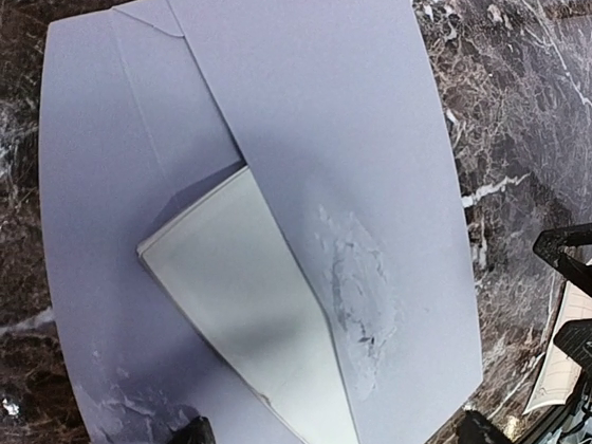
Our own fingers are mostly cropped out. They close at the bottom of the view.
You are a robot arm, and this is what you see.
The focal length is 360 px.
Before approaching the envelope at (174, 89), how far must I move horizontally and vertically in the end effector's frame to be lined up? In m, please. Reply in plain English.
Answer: The sideways and vertical offset from the gripper's axis to the envelope at (174, 89) is 0.043 meters to the left and 0.090 meters up.
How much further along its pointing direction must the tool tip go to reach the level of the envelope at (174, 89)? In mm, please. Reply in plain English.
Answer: Ignoring sideways offset, the envelope at (174, 89) is ahead of the fingertips along the gripper's pointing direction by 30 millimeters.
